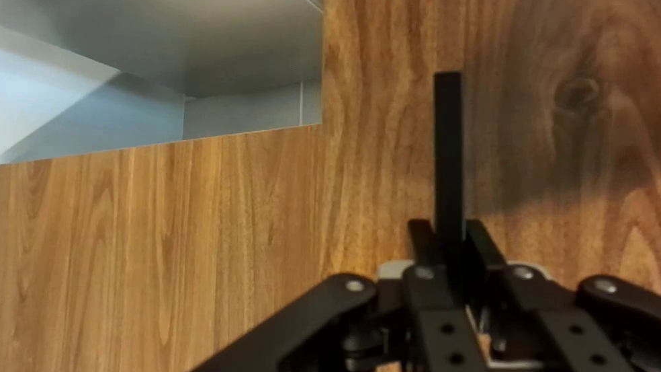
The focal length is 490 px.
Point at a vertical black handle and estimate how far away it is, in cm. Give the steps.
Position in the image: (448, 140)
Edges: (448, 71), (450, 256)
Apparent size = sqrt((450 - 448)^2 + (256 - 71)^2) = 185 px
Actual size: about 5.6 cm
Distance from the camera = focal length * actual size / apparent size = 490 * 5.6 / 185 = 14.8 cm
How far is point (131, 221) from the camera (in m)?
0.516
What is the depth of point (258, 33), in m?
0.638
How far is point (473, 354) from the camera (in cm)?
9.0
